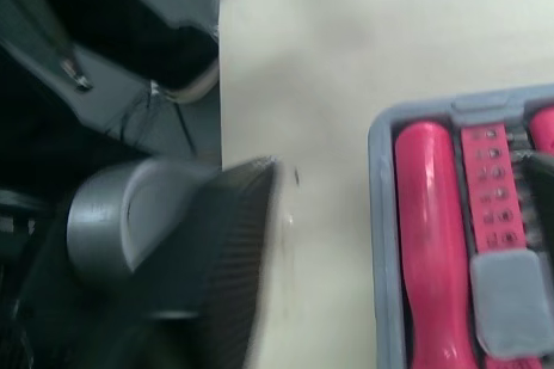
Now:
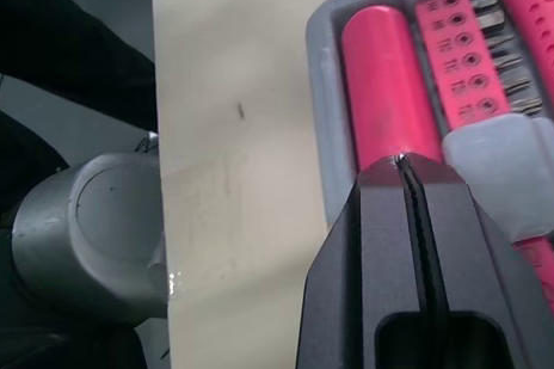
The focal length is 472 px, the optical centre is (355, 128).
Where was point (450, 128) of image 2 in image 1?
[477, 250]
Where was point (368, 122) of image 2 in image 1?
[413, 232]
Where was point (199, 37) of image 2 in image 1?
[264, 99]
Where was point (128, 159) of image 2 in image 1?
[172, 168]
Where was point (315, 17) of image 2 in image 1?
[377, 123]
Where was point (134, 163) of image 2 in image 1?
[176, 172]
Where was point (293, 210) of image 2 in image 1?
[340, 283]
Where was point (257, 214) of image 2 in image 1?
[310, 279]
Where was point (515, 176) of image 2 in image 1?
[522, 304]
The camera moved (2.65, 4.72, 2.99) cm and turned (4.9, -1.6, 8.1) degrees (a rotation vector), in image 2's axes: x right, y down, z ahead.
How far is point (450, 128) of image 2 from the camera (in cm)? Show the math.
In image 1: (477, 250)
Lens distortion: small
Corrected for the turn = (477, 250) rotated by (-4.9, 1.6, -8.1) degrees = (514, 275)
Disparity in y = 275 - 128 = 147 px
Pixels from centre = 275 - 128 = 147 px
Depth = (focal length · move down - pixels from centre · move ahead) / disparity = (472 · 4.72 - 147 · 2.99) / 147 = (2227.84 - 439.53) / 147 = 1788.31 / 147 = 12.2 cm
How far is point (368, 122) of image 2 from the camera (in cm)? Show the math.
In image 1: (413, 232)
Lens distortion: small
Corrected for the turn = (413, 232) rotated by (-4.9, 1.6, -8.1) degrees = (445, 265)
Disparity in y = 265 - 122 = 143 px
Pixels from centre = 265 - 128 = 137 px
Depth = (focal length · move down - pixels from centre · move ahead) / disparity = (472 · 4.72 - 137 · 2.99) / 143 = (2227.84 - 409.63) / 143 = 1818.21 / 143 = 12.7 cm
